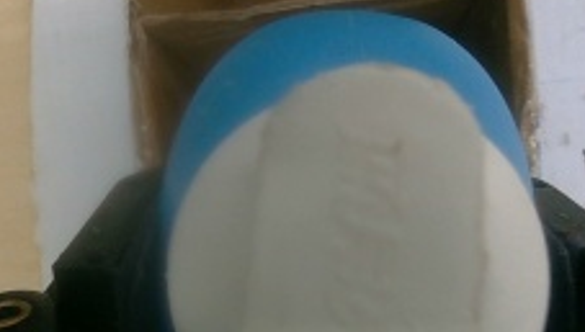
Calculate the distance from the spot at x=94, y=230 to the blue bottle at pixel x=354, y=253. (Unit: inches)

1.6in.

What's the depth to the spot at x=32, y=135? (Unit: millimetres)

335mm.

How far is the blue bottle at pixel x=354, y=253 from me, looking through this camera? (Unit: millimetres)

64mm.

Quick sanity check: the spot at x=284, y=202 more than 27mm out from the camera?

Yes.

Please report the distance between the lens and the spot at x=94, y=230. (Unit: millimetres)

81mm.

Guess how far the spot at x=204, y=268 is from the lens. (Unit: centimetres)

6.8cm.

